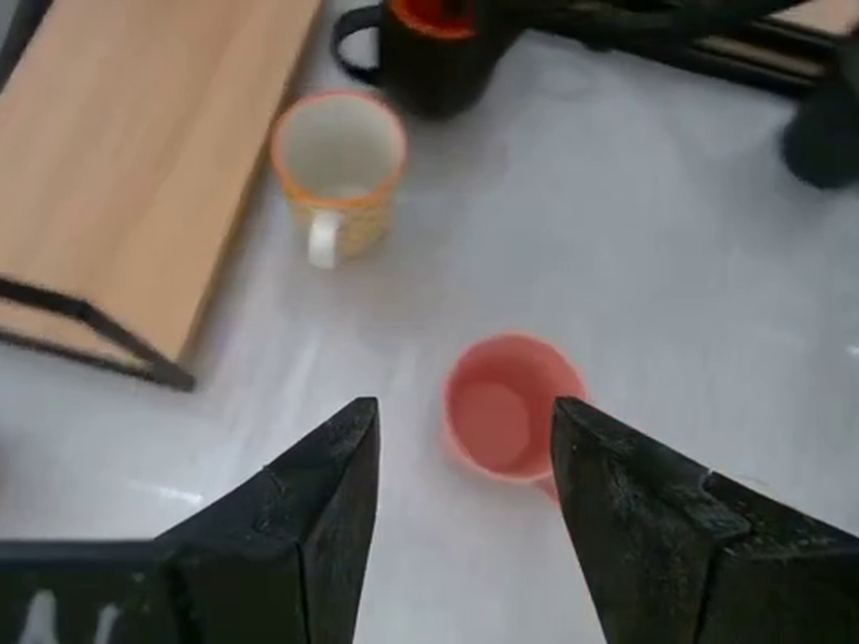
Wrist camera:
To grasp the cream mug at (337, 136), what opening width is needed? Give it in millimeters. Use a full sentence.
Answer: The breadth of the cream mug at (337, 136) is about 83mm.
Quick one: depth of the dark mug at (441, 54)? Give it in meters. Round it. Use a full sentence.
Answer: In this image, the depth of the dark mug at (441, 54) is roughly 0.41m.
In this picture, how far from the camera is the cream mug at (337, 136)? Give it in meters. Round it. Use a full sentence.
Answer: Seen from the camera, the cream mug at (337, 136) lies at a depth of 0.40m.
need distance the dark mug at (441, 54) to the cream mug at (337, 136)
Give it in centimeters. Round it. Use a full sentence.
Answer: A string stretched from the dark mug at (441, 54) to the cream mug at (337, 136) would measure 10cm.
